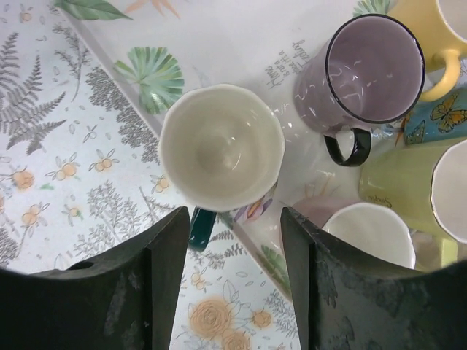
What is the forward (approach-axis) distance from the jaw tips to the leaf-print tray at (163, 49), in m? Approximately 0.209 m
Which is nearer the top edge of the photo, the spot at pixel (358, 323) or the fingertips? The fingertips
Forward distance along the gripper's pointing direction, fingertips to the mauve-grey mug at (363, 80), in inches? Approximately 7.3 in
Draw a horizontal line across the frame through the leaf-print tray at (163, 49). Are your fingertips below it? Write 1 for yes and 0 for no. 1
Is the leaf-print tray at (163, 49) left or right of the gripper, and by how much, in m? Left 0.073 m
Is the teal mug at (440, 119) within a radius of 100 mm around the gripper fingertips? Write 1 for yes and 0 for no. 0
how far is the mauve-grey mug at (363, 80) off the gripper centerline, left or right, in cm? Right 13.5 cm
